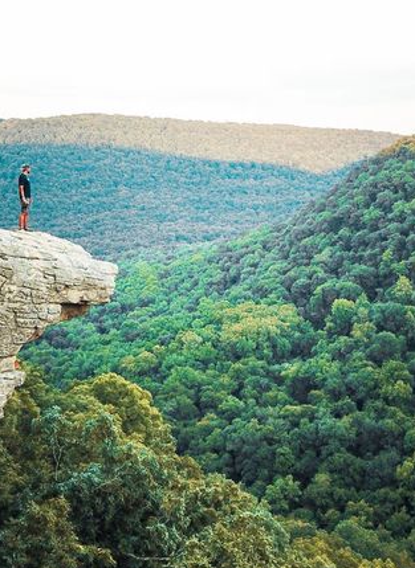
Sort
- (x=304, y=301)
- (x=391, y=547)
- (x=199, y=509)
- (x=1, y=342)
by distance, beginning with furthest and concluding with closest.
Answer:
(x=304, y=301), (x=391, y=547), (x=199, y=509), (x=1, y=342)

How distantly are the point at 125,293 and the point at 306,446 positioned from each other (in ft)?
127

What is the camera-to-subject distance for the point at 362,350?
148 feet

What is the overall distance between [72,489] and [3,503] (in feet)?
5.73

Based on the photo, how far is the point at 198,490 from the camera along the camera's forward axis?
1640cm

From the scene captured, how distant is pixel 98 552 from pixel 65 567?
1.07 metres

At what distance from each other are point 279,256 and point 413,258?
1823 centimetres

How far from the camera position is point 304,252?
2398 inches

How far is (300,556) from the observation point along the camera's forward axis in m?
18.0

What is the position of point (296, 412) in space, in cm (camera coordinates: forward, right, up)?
(4150, 565, -817)

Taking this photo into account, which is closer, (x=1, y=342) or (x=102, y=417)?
(x=1, y=342)

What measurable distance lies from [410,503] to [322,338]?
16996 mm

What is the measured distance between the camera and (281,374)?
4675 cm

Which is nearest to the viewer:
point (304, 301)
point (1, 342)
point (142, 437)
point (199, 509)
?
point (1, 342)

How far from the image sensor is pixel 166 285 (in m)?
73.6

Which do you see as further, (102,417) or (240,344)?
(240,344)

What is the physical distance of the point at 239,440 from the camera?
1583 inches

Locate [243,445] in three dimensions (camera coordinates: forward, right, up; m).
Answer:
(40.09, 2.21, -9.96)

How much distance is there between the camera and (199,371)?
50.2m

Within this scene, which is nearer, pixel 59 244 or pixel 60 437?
pixel 59 244

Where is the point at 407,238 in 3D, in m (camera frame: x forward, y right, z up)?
(50.60, 15.18, 3.38)

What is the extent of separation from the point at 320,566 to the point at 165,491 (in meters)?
4.76

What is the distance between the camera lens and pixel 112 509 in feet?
49.5
